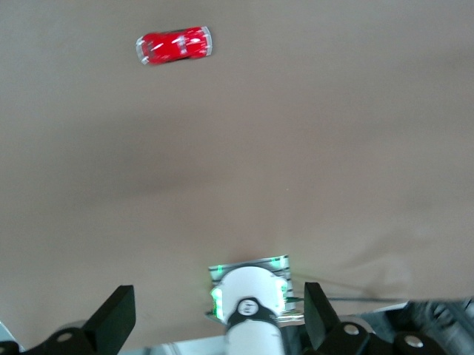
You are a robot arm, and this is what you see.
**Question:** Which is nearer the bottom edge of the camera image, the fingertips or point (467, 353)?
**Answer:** point (467, 353)

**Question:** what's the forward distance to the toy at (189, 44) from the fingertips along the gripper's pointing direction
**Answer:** 30.9 cm

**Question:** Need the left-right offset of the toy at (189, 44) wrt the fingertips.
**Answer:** 6.8 cm left

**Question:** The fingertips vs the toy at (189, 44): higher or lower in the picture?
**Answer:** lower

